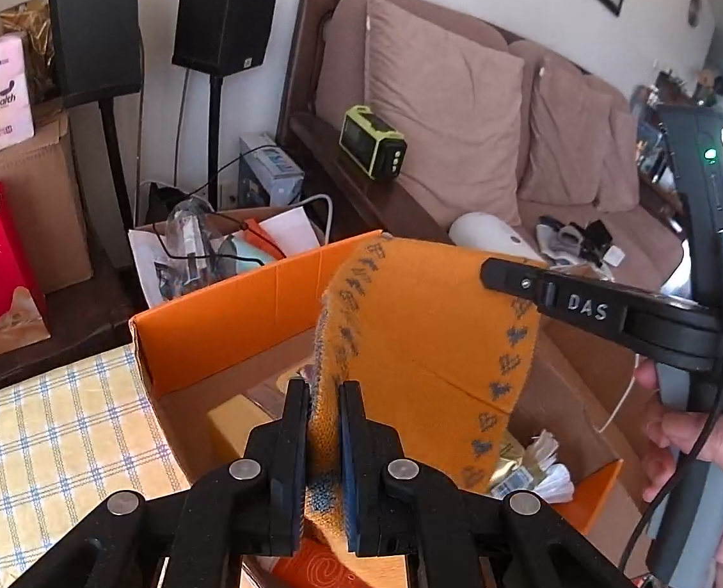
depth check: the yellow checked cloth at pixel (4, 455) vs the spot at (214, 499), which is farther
The yellow checked cloth at pixel (4, 455).
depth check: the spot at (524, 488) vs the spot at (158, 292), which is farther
The spot at (158, 292).
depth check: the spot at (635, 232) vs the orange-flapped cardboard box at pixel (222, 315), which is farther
The spot at (635, 232).
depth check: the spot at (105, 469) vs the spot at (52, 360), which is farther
The spot at (52, 360).
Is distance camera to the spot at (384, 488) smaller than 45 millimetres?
No.
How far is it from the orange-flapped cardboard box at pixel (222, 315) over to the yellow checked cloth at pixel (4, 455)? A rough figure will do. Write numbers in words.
Two hundred twenty-nine millimetres.
